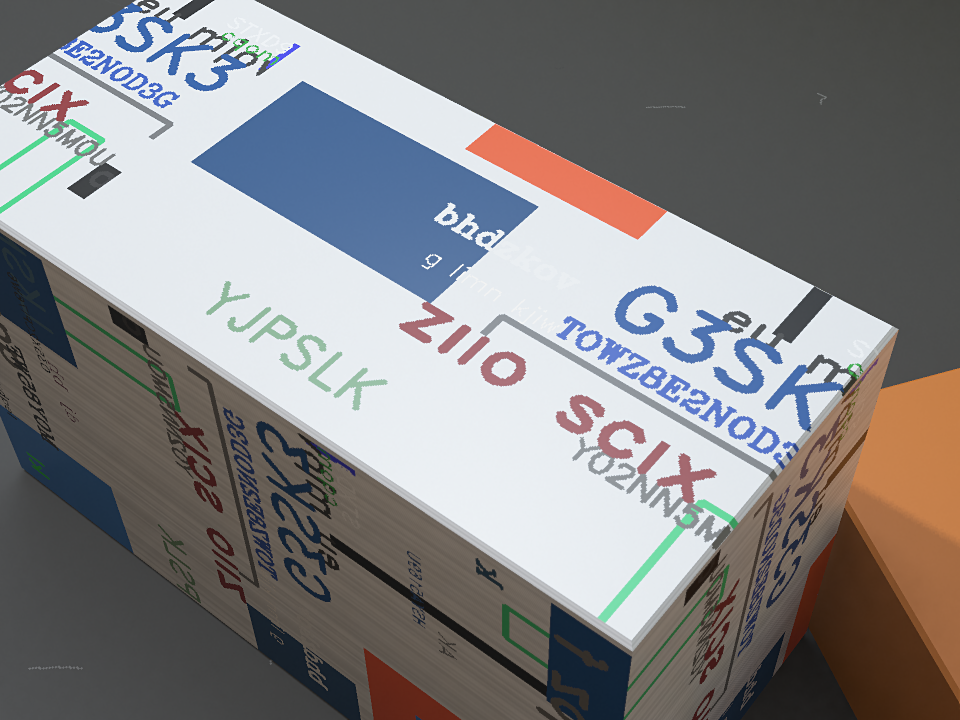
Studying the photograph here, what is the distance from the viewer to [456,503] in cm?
19.3

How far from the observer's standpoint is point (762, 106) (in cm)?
38.1

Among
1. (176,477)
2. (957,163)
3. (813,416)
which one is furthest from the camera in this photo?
(957,163)

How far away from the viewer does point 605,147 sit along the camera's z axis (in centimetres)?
37.1

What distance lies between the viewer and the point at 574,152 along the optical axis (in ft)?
1.213

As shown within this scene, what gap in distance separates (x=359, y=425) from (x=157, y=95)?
82mm

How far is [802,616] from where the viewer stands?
0.266 metres

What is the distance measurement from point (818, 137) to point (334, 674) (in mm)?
196

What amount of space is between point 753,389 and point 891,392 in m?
0.070

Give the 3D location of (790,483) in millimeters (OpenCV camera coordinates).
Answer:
(43, 17, 204)

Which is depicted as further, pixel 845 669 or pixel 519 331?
pixel 845 669

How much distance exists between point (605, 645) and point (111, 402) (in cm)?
10.4

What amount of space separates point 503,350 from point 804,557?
0.067m

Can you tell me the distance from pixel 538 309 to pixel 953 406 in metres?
0.091

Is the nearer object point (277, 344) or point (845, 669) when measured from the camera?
point (277, 344)

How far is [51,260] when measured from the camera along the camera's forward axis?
224 millimetres

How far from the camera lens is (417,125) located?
0.243 meters

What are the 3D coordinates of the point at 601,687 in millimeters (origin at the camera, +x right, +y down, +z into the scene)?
(16, 43, 191)

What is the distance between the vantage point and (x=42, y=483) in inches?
11.96

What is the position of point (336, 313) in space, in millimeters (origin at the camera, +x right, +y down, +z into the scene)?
(-21, -7, 215)

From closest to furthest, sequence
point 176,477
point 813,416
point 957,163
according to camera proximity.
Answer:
point 813,416 < point 176,477 < point 957,163

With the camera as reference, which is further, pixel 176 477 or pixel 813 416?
pixel 176 477

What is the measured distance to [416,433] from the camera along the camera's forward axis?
200 millimetres
